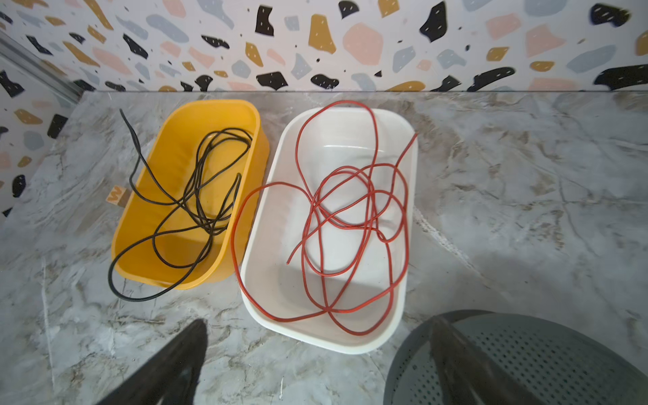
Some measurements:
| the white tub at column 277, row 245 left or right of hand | left |
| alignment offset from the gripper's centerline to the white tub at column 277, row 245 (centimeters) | 5.0 to the left, 9.2 down |
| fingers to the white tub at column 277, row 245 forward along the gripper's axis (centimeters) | 17.4 |
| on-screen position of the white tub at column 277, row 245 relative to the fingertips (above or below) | above |
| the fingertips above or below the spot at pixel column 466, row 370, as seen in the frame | above |
